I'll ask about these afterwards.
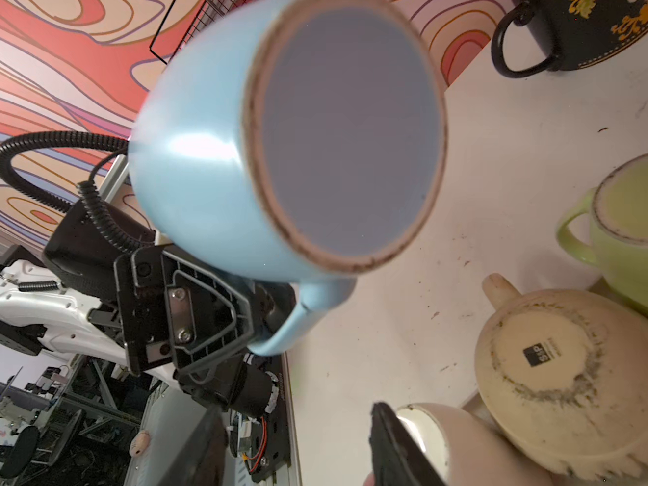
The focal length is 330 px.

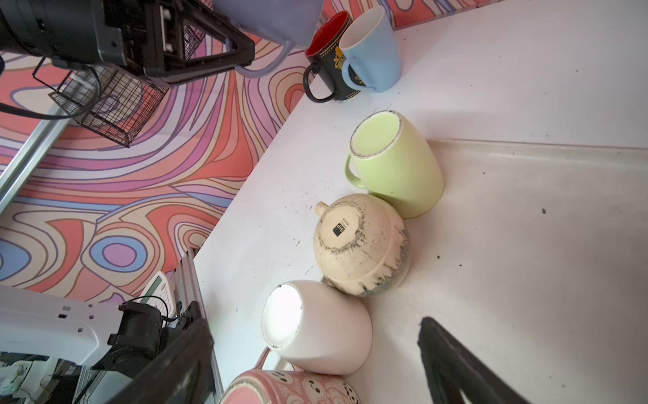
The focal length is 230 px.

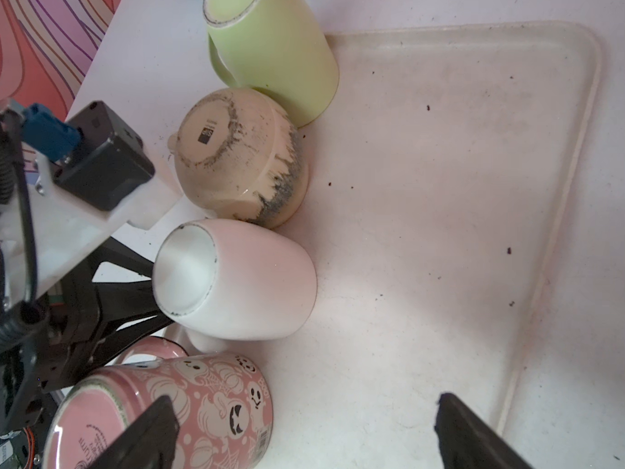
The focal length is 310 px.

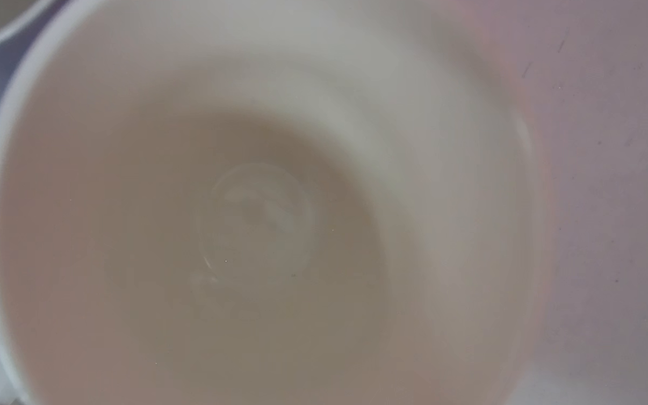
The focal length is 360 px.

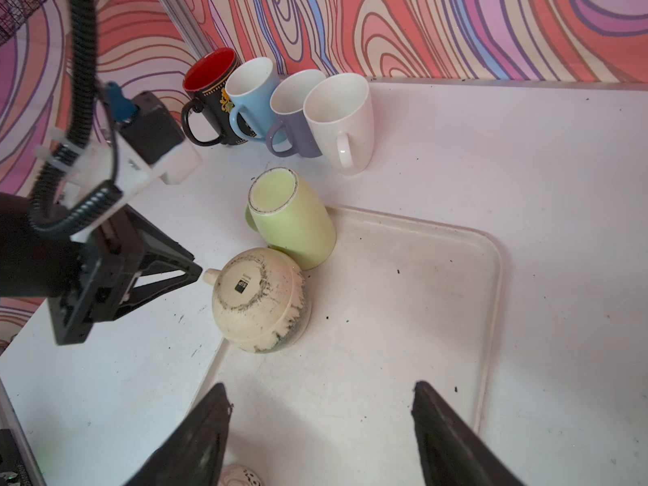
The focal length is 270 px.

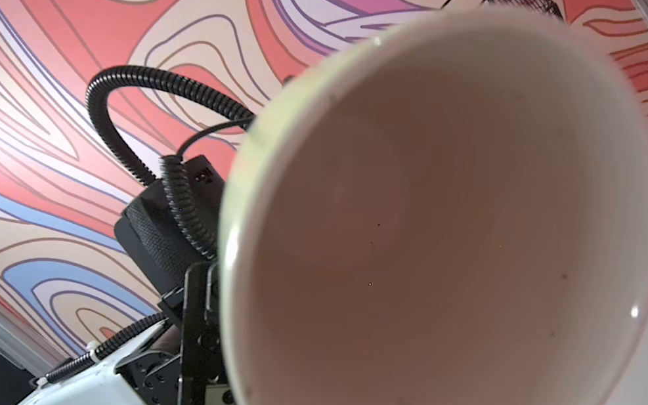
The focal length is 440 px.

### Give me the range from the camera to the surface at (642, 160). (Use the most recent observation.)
Somewhere near 2.7 inches.

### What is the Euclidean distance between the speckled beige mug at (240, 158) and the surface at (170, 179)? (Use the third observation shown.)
It comes to 2.6 inches.

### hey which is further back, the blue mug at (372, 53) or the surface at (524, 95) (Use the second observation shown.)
I think the blue mug at (372, 53).

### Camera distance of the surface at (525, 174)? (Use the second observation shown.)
8.7 inches, roughly.

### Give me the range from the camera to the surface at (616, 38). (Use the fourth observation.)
The depth is 6.9 inches.

